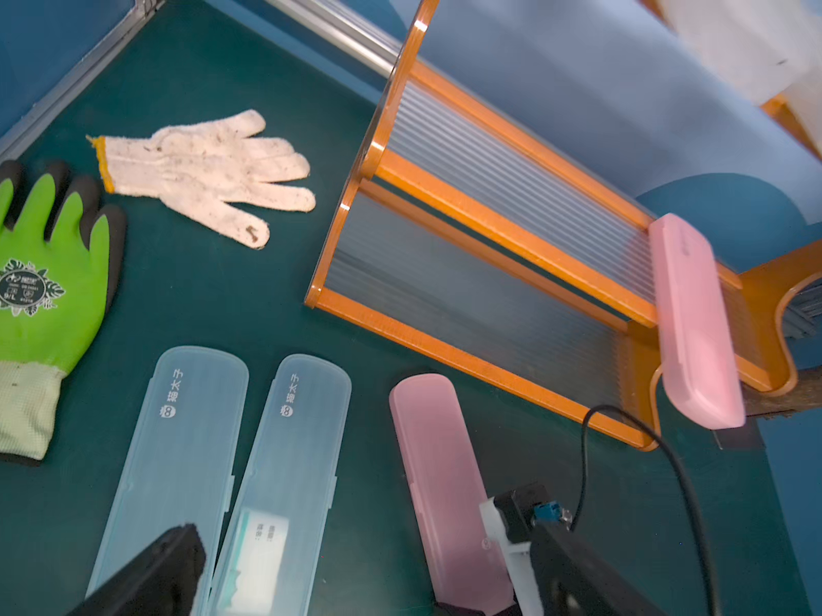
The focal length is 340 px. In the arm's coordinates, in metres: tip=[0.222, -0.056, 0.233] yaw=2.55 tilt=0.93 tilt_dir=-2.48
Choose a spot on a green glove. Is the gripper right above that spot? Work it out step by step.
Green glove: pixel (14, 288)
Where the gripper would land: (266, 501)
Offset right in the picture ~ -0.201 m
Offset up in the picture ~ 0.141 m
Picture right, in the arm's axes = (cos(yaw), sin(yaw)) = (cos(2.55), sin(2.55)) = (-0.830, 0.558)
Picture up, in the arm's axes = (-sin(yaw), cos(yaw)) = (-0.558, -0.830)
Move = offset right * picture right + offset up * picture up = -0.201 * (-0.830, 0.558) + 0.141 * (-0.558, -0.830) = (0.088, -0.229) m
New position = tip + move = (0.222, -0.056) + (0.088, -0.229) = (0.310, -0.285) m
Distance to move = sqrt(0.088**2 + (-0.229)**2) = 0.245 m
Lined up (within 0.02 m)? 0.245 >= 0.02, so no
